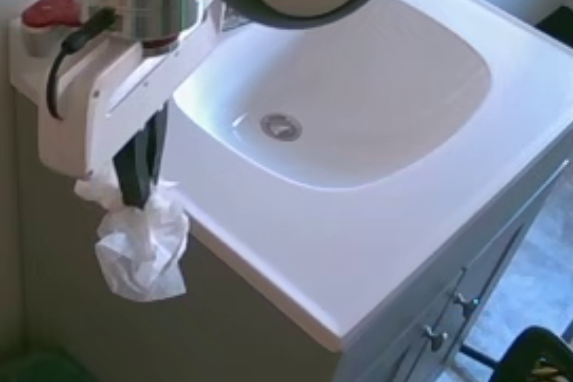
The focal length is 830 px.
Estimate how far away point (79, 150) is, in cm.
51.7
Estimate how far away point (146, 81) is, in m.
0.57
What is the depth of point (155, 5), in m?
0.52
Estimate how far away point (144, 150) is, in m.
0.62
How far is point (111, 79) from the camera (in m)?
0.52
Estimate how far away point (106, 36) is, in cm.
52.7
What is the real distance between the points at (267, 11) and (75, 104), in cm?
14.3
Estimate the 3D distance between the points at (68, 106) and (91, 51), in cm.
3.8
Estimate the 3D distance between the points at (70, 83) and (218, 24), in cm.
18.3
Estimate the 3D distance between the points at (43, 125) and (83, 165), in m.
0.04
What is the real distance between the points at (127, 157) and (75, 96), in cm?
13.0
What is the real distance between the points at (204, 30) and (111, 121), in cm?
13.2
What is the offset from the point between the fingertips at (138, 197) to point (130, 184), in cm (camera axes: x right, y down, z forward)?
-0.5, -1.1, -1.9
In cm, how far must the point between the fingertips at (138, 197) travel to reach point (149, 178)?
2.9
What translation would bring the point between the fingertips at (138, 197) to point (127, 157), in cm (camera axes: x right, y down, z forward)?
-0.4, -3.3, -4.4
